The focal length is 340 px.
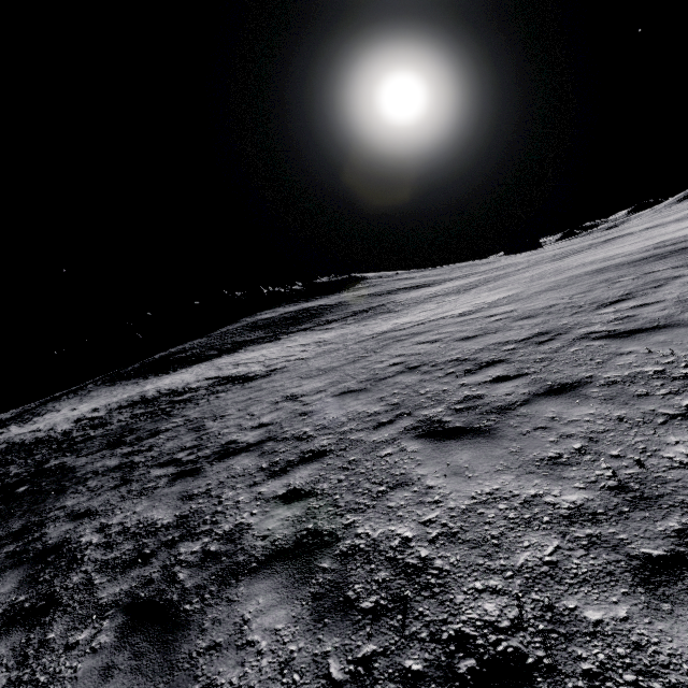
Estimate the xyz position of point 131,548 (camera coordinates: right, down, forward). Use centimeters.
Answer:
(-323, 312, 523)

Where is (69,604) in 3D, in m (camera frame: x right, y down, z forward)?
(-3.59, 3.40, 4.49)

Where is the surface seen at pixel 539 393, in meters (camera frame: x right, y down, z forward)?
(2.92, 0.75, 5.16)

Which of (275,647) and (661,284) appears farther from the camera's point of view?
(661,284)

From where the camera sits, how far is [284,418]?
8.66 m

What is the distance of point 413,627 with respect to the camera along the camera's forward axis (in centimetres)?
252

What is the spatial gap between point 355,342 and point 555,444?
14899 mm

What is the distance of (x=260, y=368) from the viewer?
21156 mm

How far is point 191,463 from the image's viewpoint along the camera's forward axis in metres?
8.02

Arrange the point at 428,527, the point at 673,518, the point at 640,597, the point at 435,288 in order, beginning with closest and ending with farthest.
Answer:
the point at 640,597, the point at 673,518, the point at 428,527, the point at 435,288

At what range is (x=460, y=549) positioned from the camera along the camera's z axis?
9.78 feet

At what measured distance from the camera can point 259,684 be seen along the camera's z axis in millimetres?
2568

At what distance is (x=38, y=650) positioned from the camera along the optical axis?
3.88 meters

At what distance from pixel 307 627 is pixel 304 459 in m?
3.11

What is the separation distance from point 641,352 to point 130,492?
10.2 meters

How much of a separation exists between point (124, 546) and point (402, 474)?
4568mm

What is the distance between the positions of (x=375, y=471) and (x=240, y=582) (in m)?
2.02

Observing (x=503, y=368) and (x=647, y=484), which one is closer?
(x=647, y=484)

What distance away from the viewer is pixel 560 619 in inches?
86.3

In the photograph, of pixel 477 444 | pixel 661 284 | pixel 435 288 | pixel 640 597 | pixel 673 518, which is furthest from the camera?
pixel 435 288

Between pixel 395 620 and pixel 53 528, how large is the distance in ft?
27.5

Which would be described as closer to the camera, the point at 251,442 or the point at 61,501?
the point at 251,442

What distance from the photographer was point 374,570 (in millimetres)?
3129
